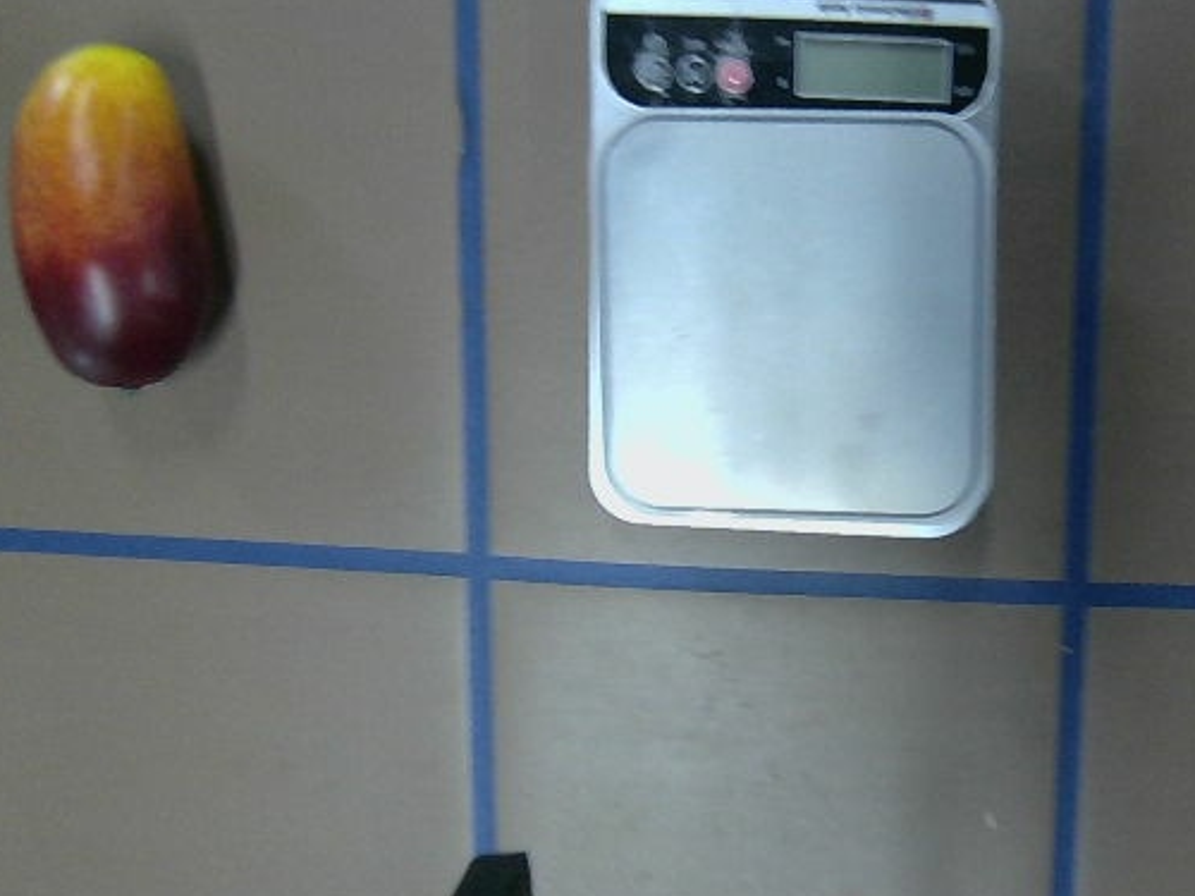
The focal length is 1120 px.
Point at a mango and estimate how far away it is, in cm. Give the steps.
Position in the image: (108, 204)
Edge pixels: (64, 56), (151, 380)
Span in the image = √((151 − 64)² + (380 − 56)²) = 335 px
Actual span ≈ 11.8 cm
Depth = focal length × actual span / span in the image = 1120 × 11.8 / 335 = 39.5 cm
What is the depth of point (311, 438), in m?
0.457
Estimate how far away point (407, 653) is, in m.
0.468
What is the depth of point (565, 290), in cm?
44.5
